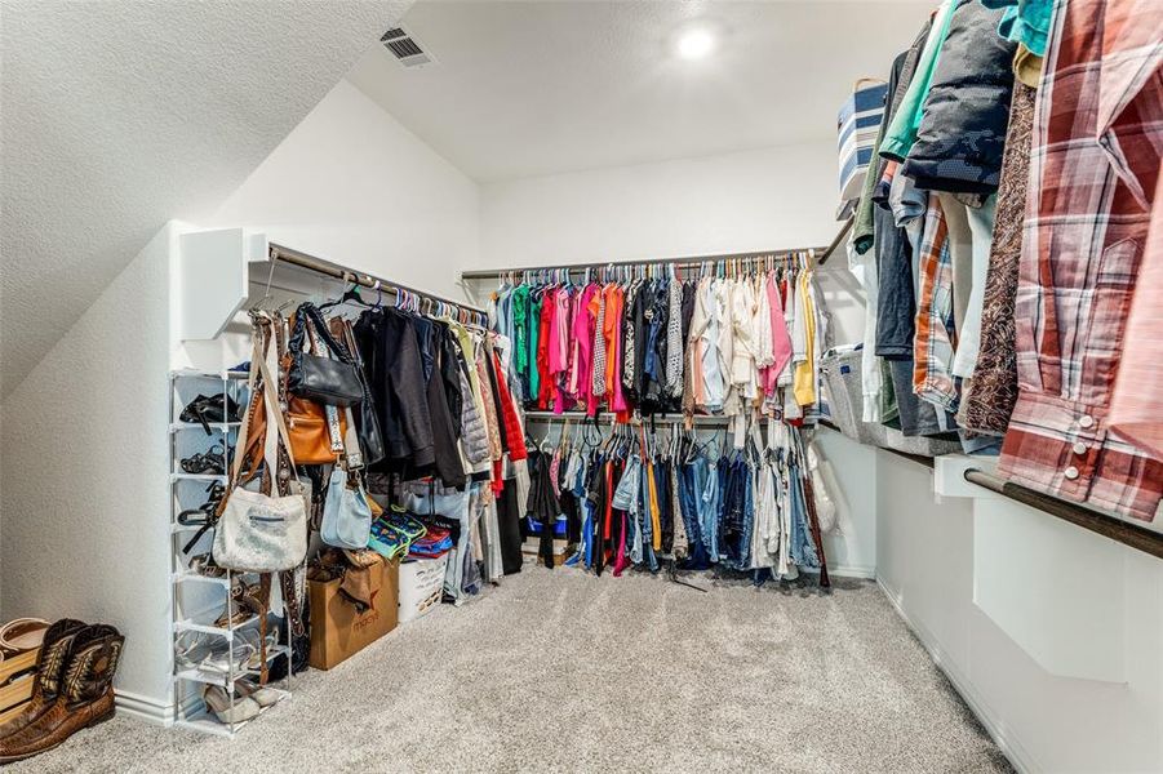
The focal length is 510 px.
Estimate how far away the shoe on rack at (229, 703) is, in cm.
173.4
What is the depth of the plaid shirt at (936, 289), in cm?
90.4
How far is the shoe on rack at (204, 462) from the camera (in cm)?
175.0
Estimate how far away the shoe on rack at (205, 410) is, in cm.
175.2
